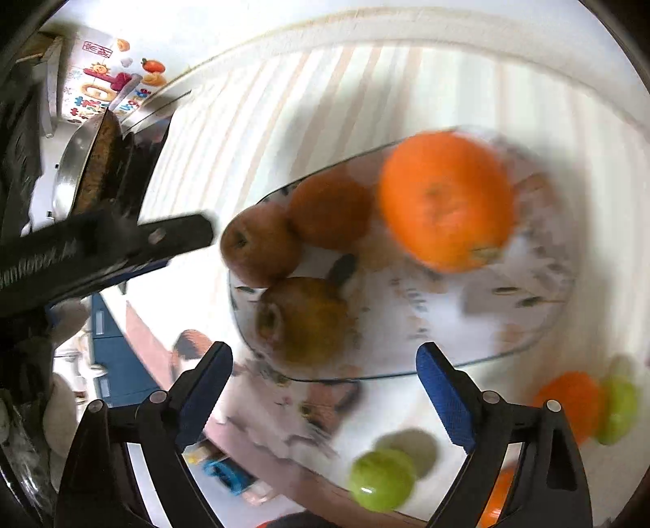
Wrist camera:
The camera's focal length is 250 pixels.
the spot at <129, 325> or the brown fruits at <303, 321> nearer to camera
The brown fruits at <303, 321>.
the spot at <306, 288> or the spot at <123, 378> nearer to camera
The spot at <306, 288>.
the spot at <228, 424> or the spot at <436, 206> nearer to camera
The spot at <436, 206>.
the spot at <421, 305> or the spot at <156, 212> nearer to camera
The spot at <421, 305>.
